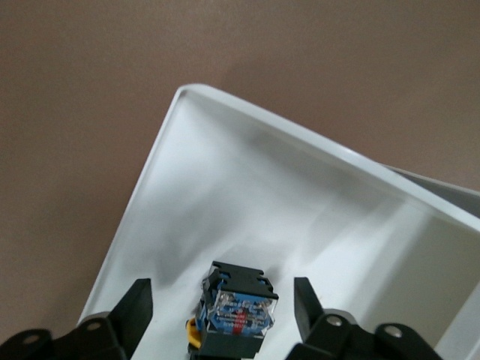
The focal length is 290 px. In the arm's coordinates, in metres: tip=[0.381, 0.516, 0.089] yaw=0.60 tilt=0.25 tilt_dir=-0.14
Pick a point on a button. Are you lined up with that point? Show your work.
Button: at (239, 307)
Going straight down, the gripper lands at: (222, 286)
Error right in the picture ≈ 0.006 m
Error up in the picture ≈ -0.003 m
Picture right, in the arm's axes = (cos(yaw), sin(yaw)) = (cos(0.60), sin(0.60)) = (0.825, 0.565)
Picture up, in the arm's axes = (-sin(yaw), cos(yaw)) = (-0.565, 0.825)
Move = error right * picture right + error up * picture up = 0.006 * (0.825, 0.565) + (-0.003) * (-0.565, 0.825) = (0.007, 0.001) m
Target = tip + move = (0.381, 0.516) + (0.007, 0.001) = (0.388, 0.517) m
Length of the move = sqrt(0.007^2 + 0.001^2) = 0.007 m
Lined up (within 0.02 m)? 0.007 < 0.02, so yes
